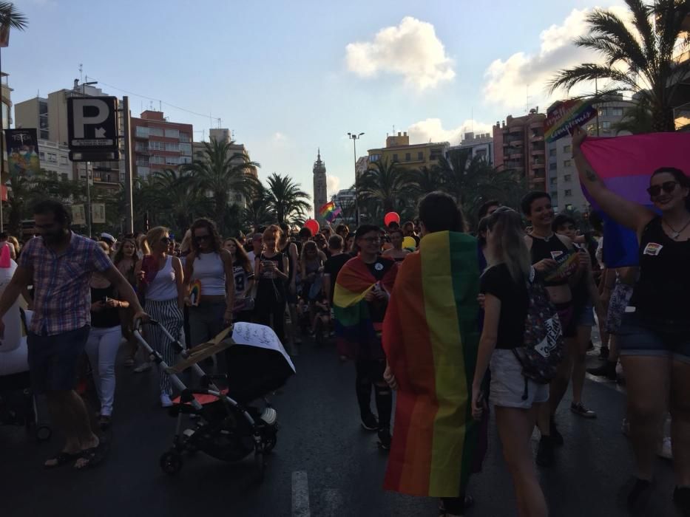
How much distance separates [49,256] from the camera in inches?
186

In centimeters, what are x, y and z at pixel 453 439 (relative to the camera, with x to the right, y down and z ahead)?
(59, 98, 336)

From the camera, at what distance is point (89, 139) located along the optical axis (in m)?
15.9

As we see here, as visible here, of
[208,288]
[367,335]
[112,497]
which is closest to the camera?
[112,497]

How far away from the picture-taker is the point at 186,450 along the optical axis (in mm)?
4695

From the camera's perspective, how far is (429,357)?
3434 millimetres

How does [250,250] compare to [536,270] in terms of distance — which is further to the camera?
[250,250]

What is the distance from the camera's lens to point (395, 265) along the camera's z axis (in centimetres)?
516

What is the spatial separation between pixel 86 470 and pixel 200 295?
7.57 feet

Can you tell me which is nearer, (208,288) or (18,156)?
(208,288)

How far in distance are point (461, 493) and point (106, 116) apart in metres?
14.9

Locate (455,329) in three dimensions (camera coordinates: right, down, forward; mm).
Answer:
(601, 385, 3391)

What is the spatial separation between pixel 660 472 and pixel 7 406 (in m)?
5.24

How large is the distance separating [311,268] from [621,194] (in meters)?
6.62

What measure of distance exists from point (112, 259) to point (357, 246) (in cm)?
394

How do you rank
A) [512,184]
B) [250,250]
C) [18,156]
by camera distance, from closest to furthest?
[250,250]
[18,156]
[512,184]

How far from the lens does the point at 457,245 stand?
3455 millimetres

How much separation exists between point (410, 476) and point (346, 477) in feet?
3.65

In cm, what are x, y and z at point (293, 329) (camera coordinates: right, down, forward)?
(-86, 118, 1031)

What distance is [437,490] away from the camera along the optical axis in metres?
3.36

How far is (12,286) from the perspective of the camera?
189 inches

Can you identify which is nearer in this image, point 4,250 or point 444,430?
point 444,430

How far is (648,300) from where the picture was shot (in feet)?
11.8
